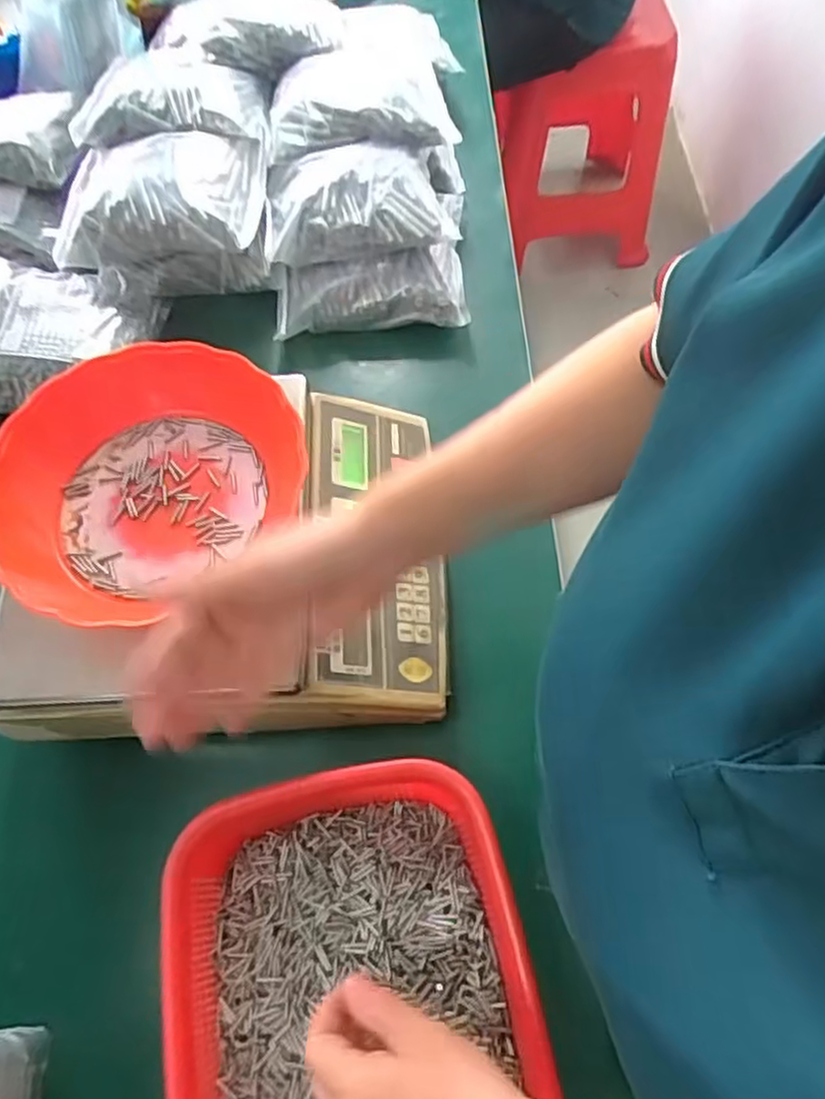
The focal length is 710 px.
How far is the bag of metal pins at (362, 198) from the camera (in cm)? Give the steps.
Endpoints: (266, 226), (456, 195)
Real size ~ 18.4 cm
Apparent size = sqrt((456 - 266)**2 + (226 - 195)**2) = 193 px
Depth = focal length * real size / apparent size = 710 * 18.4 / 193 = 67.7 cm
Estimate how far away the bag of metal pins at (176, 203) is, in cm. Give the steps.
Endpoints: (61, 216), (264, 216)
Real size ~ 19.9 cm
Apparent size = 264 - 61 = 203 px
Depth = focal length * real size / apparent size = 710 * 19.9 / 203 = 69.6 cm
